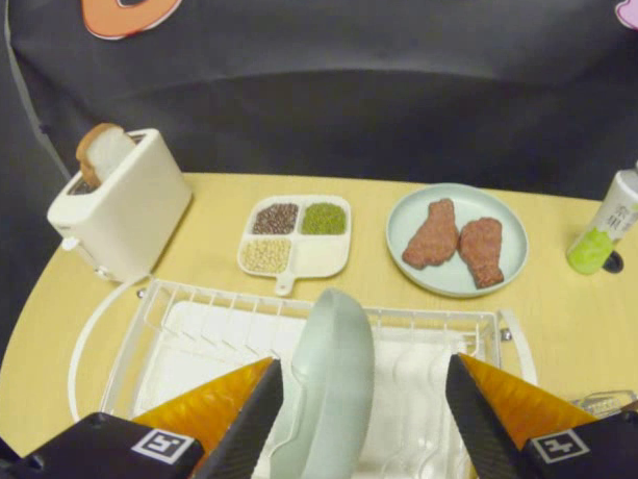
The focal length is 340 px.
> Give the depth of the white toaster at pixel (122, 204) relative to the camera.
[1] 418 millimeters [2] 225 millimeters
[1]
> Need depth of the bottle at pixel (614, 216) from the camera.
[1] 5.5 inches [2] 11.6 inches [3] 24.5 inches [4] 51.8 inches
[2]
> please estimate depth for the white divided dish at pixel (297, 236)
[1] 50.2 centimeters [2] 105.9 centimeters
[1]
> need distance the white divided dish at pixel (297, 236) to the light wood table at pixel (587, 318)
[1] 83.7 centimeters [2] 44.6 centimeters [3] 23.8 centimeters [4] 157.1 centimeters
[2]
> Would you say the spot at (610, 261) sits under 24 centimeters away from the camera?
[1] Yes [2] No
[2]
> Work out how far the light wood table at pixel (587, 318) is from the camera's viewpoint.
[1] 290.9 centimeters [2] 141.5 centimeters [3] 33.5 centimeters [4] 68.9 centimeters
[3]
